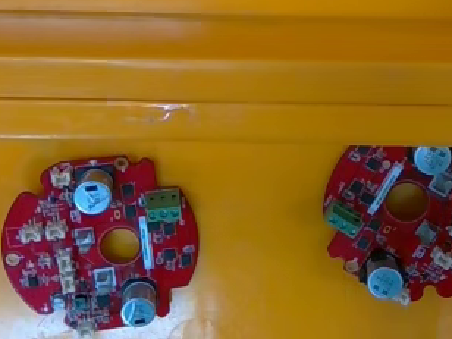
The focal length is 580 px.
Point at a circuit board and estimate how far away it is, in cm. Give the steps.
Location: (47, 248)
Endpoints: (4, 255), (197, 231)
Span in pixels = √((197 - 4)² + (255 - 231)²) = 194 px
True span ≈ 9.1 cm
Distance from the camera = focal length × true span / span in pixels = 580 × 9.1 / 194 = 27.2 cm
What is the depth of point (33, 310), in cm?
29.3
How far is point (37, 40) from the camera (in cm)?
21.4
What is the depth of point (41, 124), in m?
0.200
